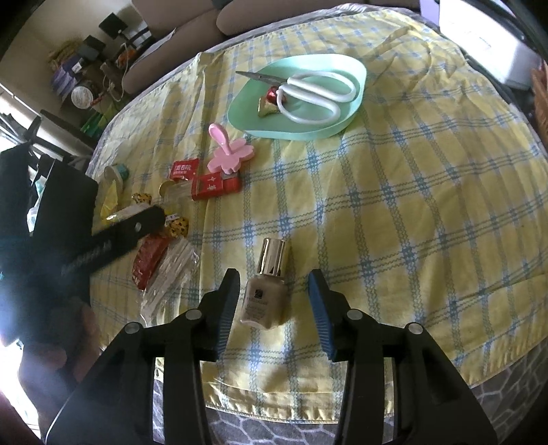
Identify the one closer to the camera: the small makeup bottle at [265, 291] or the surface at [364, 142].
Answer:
Between the small makeup bottle at [265, 291] and the surface at [364, 142], the one more in the foreground is the small makeup bottle at [265, 291].
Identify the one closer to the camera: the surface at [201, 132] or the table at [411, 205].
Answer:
Between the surface at [201, 132] and the table at [411, 205], the one more in the foreground is the table at [411, 205].
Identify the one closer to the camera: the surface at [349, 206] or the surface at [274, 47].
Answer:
Between the surface at [349, 206] and the surface at [274, 47], the one more in the foreground is the surface at [349, 206].
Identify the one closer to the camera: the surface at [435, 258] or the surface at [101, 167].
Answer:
Between the surface at [435, 258] and the surface at [101, 167], the one more in the foreground is the surface at [435, 258].
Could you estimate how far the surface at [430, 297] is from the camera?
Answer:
From the lens, the surface at [430, 297] is about 10.0 centimeters away.
